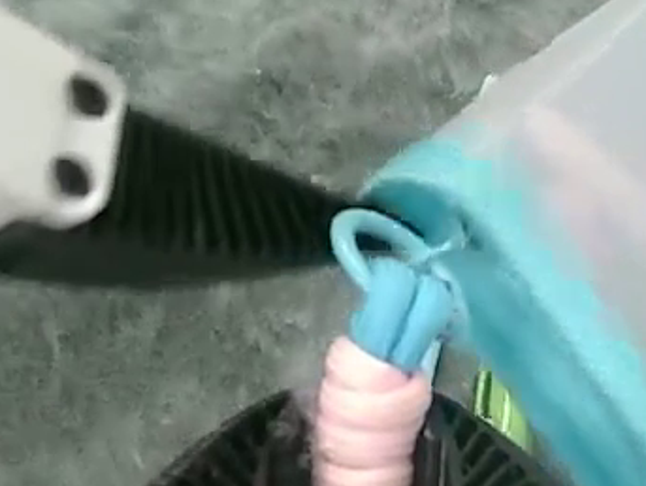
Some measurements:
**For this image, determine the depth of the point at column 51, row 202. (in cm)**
Approximately 10.6 centimeters

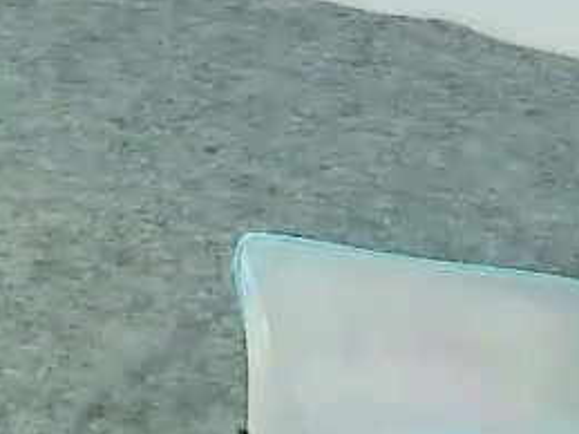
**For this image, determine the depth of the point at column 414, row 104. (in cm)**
Approximately 37.5 centimeters

